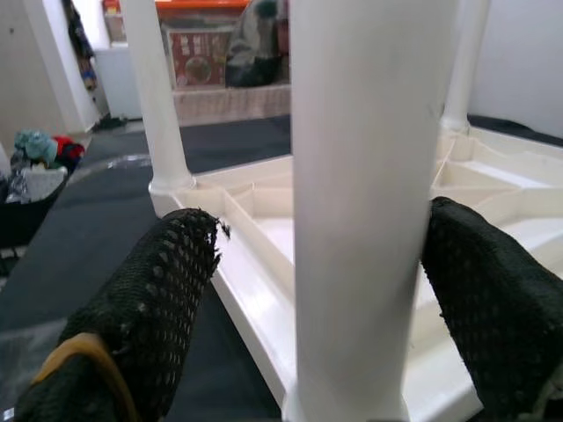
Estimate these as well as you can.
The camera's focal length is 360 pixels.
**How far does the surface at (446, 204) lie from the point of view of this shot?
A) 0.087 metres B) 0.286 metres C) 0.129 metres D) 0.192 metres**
A

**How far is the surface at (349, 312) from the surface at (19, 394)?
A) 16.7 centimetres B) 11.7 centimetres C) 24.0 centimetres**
C

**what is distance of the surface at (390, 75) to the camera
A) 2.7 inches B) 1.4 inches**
A

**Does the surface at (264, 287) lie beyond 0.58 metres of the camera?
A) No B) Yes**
A

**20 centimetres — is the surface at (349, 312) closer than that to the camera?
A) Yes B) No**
A

